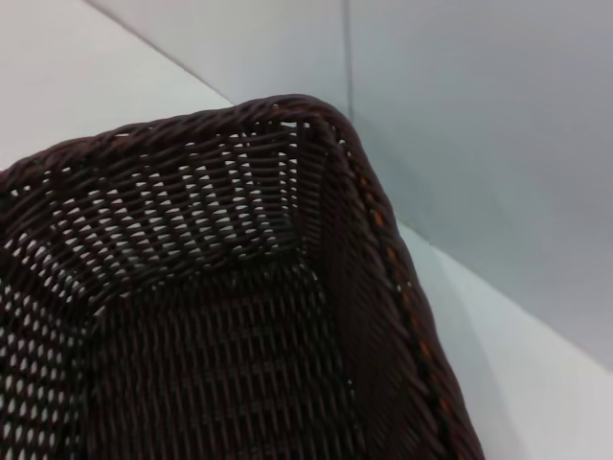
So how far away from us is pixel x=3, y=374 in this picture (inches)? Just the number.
13.7
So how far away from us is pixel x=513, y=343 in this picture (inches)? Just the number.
16.6
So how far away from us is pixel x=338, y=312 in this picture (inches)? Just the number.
15.8
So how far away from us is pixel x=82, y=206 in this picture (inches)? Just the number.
15.2
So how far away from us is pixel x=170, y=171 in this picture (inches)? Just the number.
15.2
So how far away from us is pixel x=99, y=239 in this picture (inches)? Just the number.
16.1
